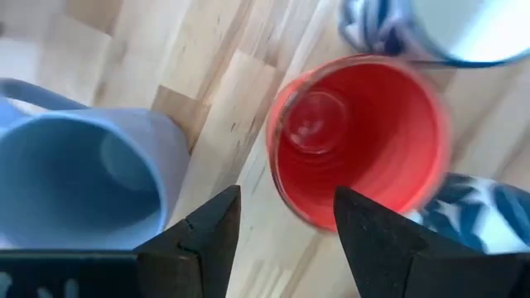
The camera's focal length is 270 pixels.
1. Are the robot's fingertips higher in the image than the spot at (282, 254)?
Yep.
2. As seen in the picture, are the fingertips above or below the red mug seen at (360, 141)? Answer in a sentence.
In the picture, the fingertips are below the red mug seen at (360, 141).
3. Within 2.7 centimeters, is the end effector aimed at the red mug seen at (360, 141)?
Nope.
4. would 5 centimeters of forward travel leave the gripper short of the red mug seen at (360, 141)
Yep.
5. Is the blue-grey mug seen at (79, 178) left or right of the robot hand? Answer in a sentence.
To grasp the blue-grey mug seen at (79, 178), the jaws have to slide left.
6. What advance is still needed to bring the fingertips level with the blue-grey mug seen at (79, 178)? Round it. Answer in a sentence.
For the fingertips to be even with the blue-grey mug seen at (79, 178), the arm must advance 7 centimeters.
